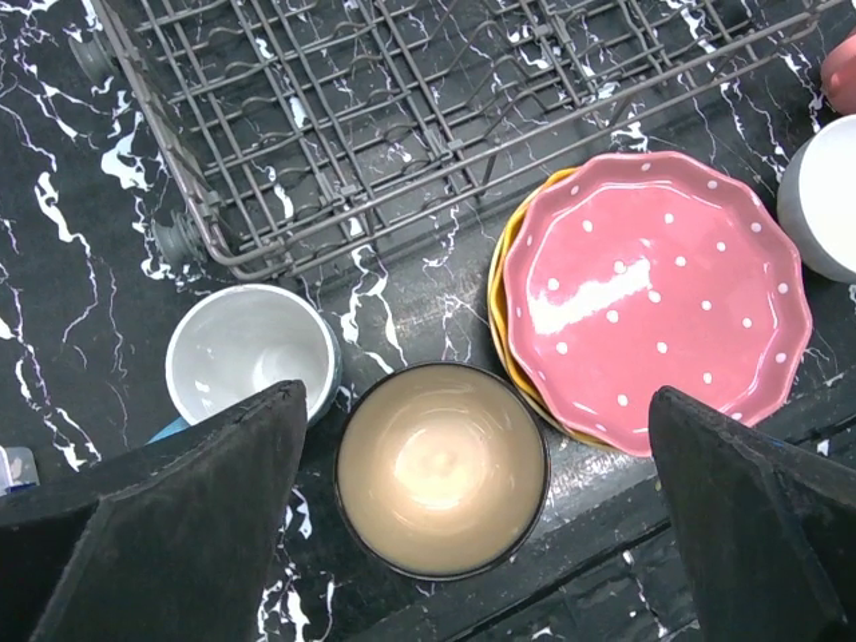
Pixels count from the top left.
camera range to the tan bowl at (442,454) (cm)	38.3
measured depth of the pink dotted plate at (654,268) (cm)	37.7
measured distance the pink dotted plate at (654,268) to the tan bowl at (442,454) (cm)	18.5
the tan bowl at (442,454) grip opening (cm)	12.0
